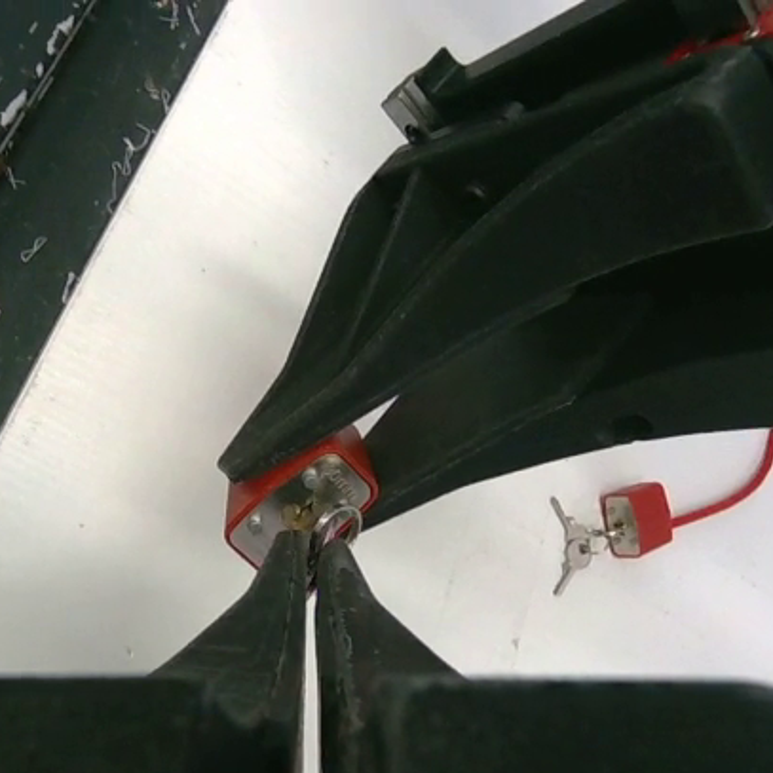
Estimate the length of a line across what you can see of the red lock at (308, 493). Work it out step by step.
Actual size ≈ 3.4 cm
Endpoints: (226, 535), (369, 463)
Apparent size = √((369 - 226)² + (535 - 463)²) = 160 px
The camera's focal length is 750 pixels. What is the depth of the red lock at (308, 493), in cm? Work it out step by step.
Depth = focal length · actual size / apparent size = 750 · 3.4 / 160 = 15.9 cm
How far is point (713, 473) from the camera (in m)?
0.443
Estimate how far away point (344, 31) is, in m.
0.339
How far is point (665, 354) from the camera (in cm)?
12.7
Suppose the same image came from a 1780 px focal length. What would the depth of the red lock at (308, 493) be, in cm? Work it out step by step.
Depth = focal length · actual size / apparent size = 1780 · 3.4 / 160 = 37.8 cm
